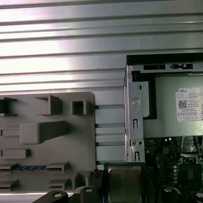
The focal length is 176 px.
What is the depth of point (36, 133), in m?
0.24
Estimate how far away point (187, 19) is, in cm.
38.7
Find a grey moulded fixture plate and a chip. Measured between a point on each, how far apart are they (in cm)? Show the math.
Grey moulded fixture plate: at (39, 133), depth: about 23.8 cm
Chip: at (124, 183), depth: about 14.9 cm
Offset across the image: about 11.5 cm
Depth offset = 23.8 - 14.9 = 8.9 cm
Straight-line distance = sqrt(offset across the image^2 + depth offset^2) = sqrt(11.5^2 + 8.9^2) = 14.5 cm
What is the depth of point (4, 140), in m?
0.38
